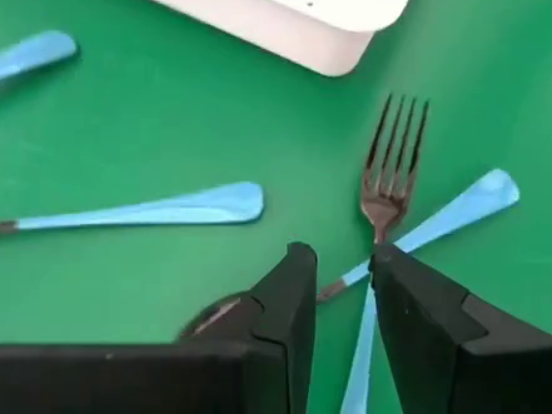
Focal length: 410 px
> Suppose a detector swapped the horizontal pixel positions of the thin teal handle at (491, 195) and the blue handle at (48, 46), with x growing rightward. Would the x-value it gives the thin teal handle at (491, 195) be too large or too small?
too small
> If the thin teal handle at (491, 195) tows the blue handle at (48, 46) behind it, which way is the pair heading in the image, right or left?
right
